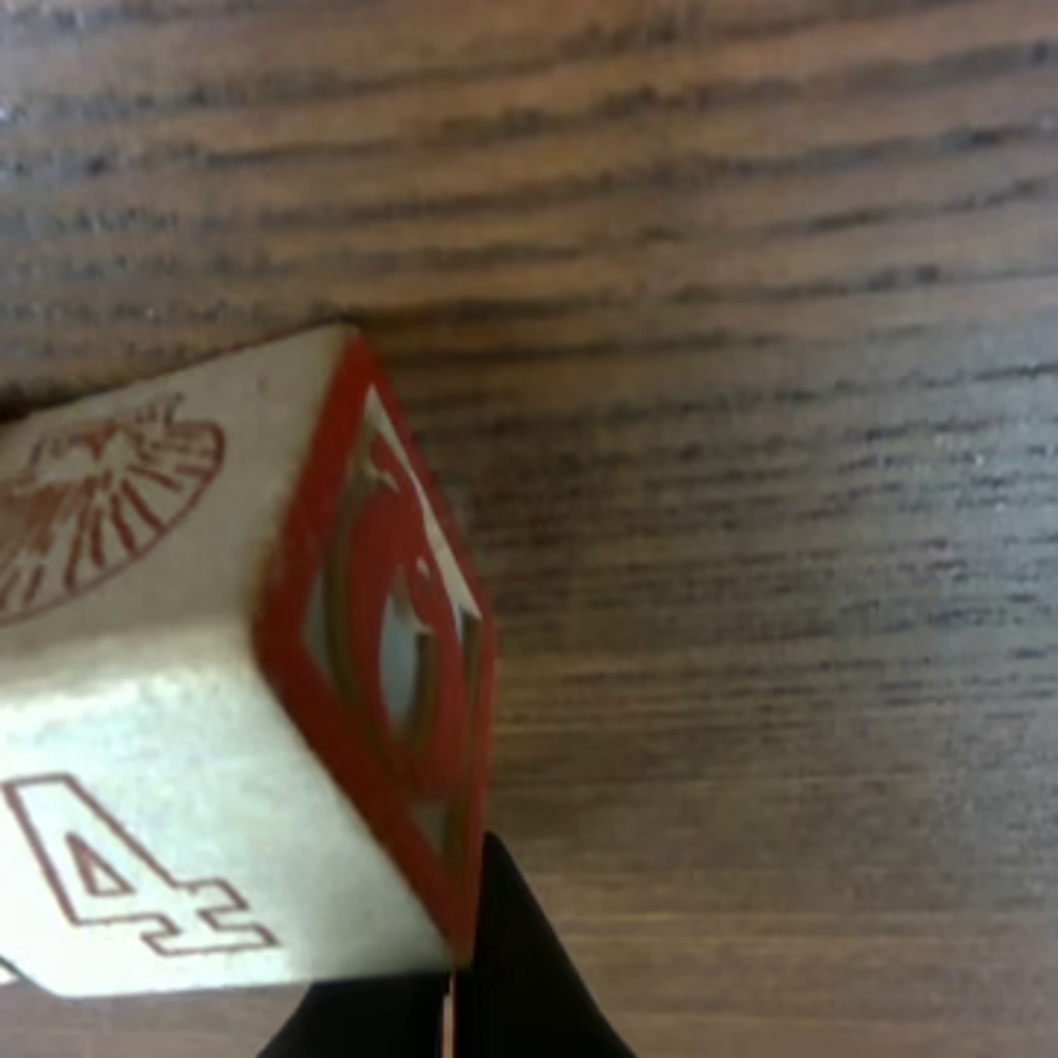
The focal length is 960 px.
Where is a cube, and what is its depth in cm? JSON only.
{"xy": [127, 721], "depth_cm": 4.5}
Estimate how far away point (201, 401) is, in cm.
6.0
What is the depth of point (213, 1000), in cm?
13.4
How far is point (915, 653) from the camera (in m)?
0.077
